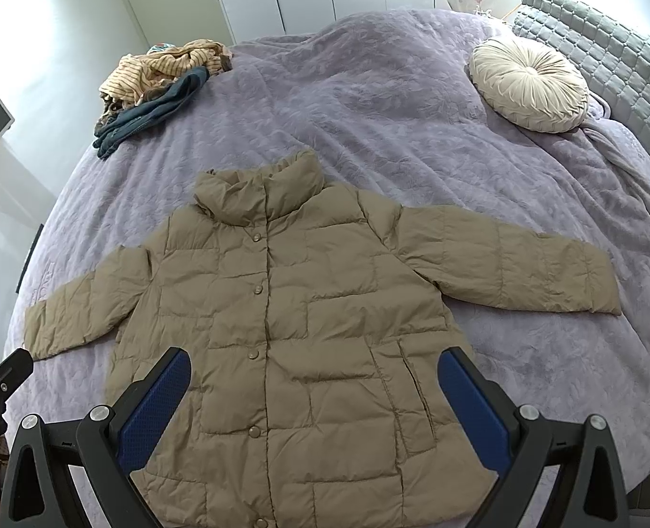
Query: Let me know the depth of the round cream cushion. Use a full sentence.
Result: The camera's distance to the round cream cushion comes out to 0.498m.
Query: Estimate the real-world distance between the surface at (406,359) and the surface at (327,330). Use a full sentence.
Result: distance from the surface at (406,359) to the surface at (327,330) is roughly 0.109m
Query: Check: the surface at (552,216) nearer than 0.31m to camera? (Y/N)
Result: N
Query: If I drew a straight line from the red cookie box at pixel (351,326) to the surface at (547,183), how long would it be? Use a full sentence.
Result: I can't spot any red cookie box.
